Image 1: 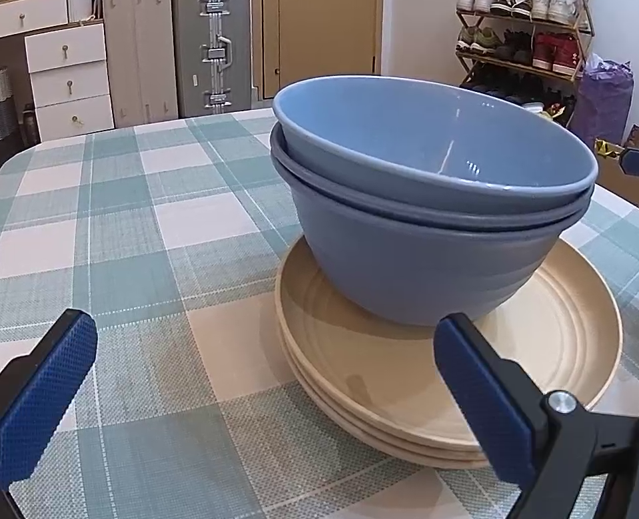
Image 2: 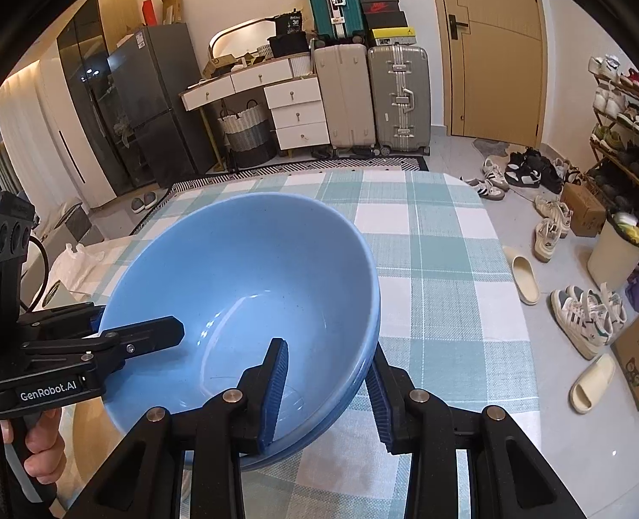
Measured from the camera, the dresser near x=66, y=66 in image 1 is 1414 millimetres away.
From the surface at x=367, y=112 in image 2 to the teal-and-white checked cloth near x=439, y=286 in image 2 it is 1505 millimetres.
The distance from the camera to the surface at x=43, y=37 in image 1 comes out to 1277 millimetres.
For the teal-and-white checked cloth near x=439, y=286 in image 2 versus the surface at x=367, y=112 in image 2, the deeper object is the surface at x=367, y=112 in image 2.
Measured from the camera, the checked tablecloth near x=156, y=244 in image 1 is 326 millimetres away.
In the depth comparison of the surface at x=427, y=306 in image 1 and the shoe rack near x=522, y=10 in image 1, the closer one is the surface at x=427, y=306 in image 1.
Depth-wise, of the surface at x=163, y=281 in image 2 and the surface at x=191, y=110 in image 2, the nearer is the surface at x=163, y=281 in image 2.
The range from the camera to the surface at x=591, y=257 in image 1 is 344 millimetres.
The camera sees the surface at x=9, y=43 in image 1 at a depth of 1379 millimetres.
